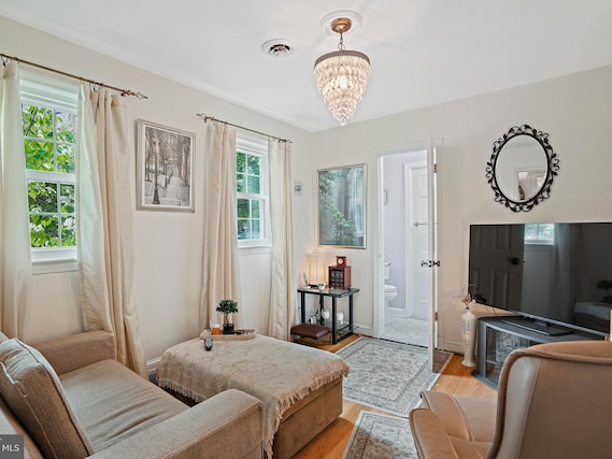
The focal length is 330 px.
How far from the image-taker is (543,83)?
3026 millimetres

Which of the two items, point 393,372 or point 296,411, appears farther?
point 393,372

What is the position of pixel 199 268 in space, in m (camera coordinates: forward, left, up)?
(2.99, 0.99, -0.36)

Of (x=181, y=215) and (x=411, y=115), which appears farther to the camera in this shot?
(x=411, y=115)

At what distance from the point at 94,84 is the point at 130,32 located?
0.45m

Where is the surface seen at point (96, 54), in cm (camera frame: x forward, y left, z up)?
(232, 153, 127)

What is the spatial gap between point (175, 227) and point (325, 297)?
2233mm

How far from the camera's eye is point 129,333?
2322mm

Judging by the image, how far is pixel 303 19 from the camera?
2.06 meters

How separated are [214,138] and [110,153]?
98 centimetres

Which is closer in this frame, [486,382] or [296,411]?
[296,411]

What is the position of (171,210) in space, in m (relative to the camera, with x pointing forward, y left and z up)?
(2.77, 1.16, 0.17)

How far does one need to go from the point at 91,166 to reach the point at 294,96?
1.96 meters

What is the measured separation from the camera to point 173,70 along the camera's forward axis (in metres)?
2.69

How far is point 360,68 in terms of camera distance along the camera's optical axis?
1.95 m

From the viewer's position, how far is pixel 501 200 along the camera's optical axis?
3.23m

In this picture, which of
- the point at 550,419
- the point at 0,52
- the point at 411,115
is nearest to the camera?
the point at 550,419

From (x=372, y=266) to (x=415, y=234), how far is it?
4.50 ft

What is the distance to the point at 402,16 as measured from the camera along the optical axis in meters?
2.06

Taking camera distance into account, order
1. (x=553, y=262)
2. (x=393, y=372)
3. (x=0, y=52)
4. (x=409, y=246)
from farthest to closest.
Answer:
(x=409, y=246) > (x=393, y=372) > (x=553, y=262) > (x=0, y=52)

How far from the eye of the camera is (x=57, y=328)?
2108 mm

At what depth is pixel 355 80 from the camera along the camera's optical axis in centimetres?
194

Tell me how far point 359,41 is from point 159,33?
1.38m
